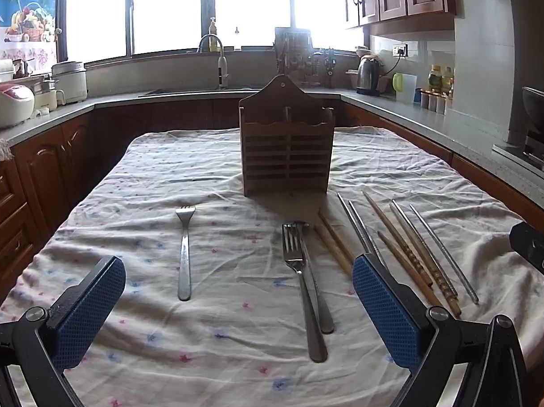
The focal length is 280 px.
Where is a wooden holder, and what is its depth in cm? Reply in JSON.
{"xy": [286, 148], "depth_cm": 41.5}
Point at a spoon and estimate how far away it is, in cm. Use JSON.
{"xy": [315, 286], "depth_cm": 25.2}
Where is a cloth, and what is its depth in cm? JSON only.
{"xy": [233, 388], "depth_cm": 15.5}
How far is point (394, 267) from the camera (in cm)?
26.3
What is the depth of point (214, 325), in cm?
21.2
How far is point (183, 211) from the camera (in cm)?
38.1
